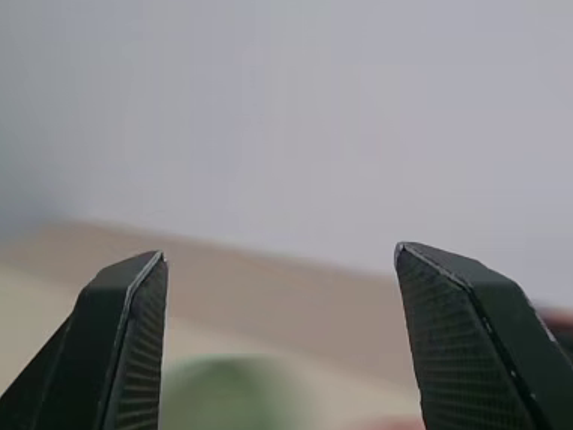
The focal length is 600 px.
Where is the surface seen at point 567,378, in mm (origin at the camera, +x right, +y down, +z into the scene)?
(30, 17, 65)

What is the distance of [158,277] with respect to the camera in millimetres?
90

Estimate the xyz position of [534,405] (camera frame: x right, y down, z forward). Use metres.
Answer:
(0.025, 0.019, 0.062)

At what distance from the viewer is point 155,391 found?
0.260ft

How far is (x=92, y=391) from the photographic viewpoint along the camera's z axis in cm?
6.0

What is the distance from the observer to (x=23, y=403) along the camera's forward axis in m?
0.060

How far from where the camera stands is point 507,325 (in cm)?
7.1

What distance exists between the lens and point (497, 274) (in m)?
0.081

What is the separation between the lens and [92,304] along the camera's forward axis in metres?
0.072

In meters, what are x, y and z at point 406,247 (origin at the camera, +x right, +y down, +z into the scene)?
(0.020, 0.005, 0.102)

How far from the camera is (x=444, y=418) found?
3.25 inches

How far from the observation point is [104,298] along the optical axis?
0.239 ft
